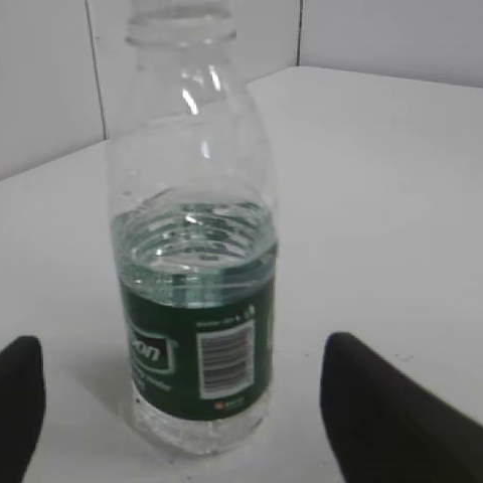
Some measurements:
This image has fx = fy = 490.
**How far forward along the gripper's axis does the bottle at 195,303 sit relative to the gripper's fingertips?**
39 mm

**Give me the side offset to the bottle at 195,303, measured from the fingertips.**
5 mm right

